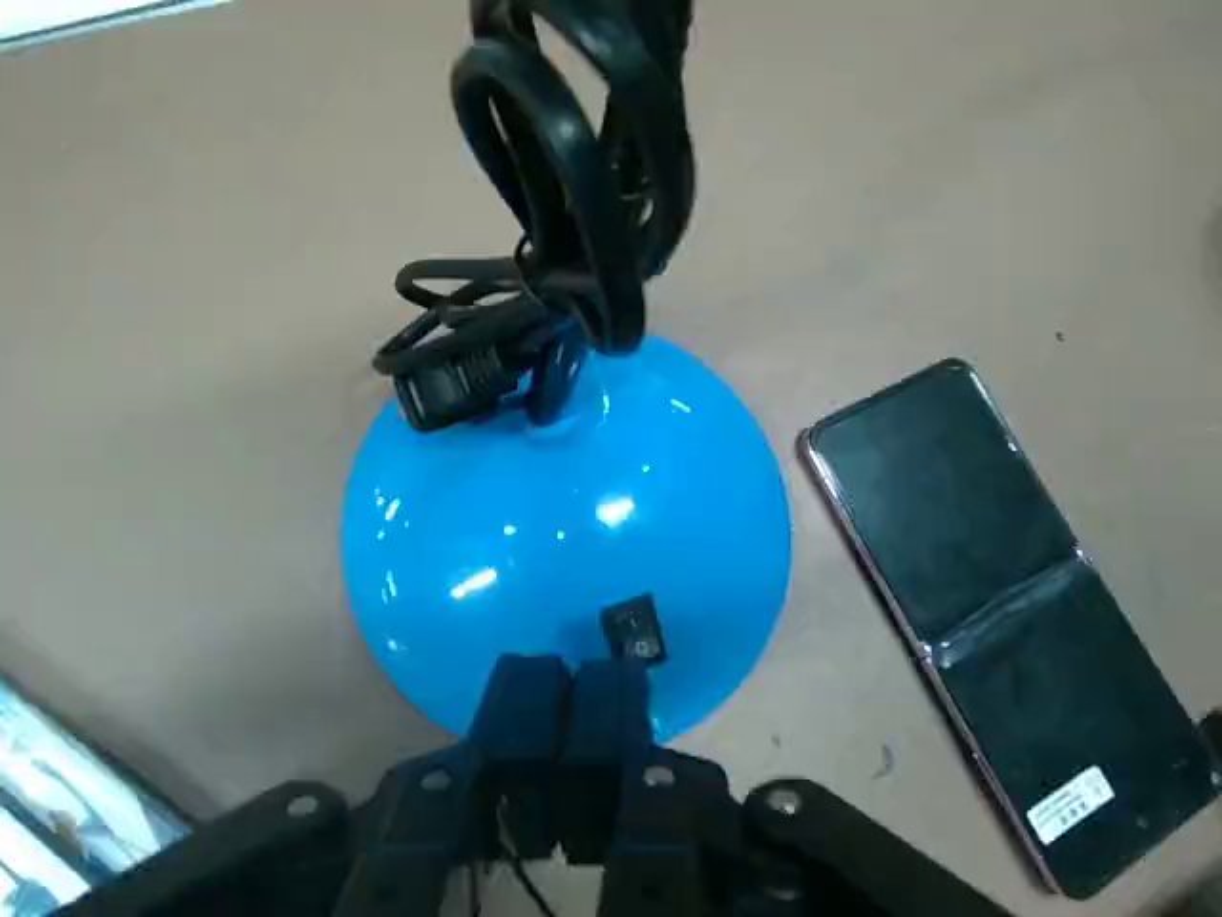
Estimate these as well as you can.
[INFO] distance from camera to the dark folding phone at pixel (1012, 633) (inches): 9.6
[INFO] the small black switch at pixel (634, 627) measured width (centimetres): 1.4
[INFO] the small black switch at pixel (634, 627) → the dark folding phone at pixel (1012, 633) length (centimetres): 13.6
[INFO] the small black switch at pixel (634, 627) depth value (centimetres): 19.7
